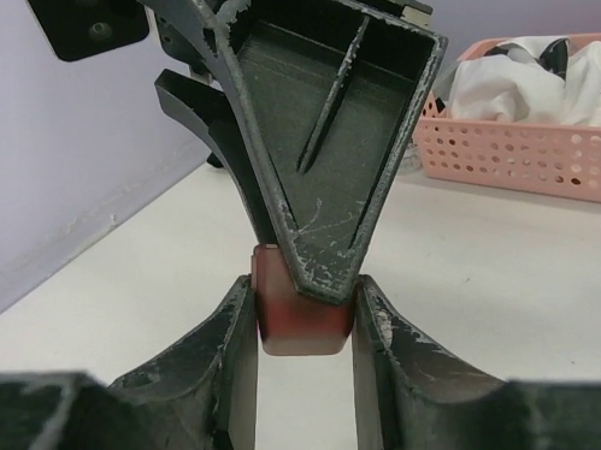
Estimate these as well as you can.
In this photo, of the point at x=377, y=336 and the point at x=198, y=380, the one closer to the camera is the point at x=198, y=380.
The distance of the point at x=500, y=365 from the point at x=198, y=380 is about 315 mm.
The z-distance from the camera to the point at x=540, y=360 is 327 mm.
The point at x=314, y=104 is at a depth of 137 mm.
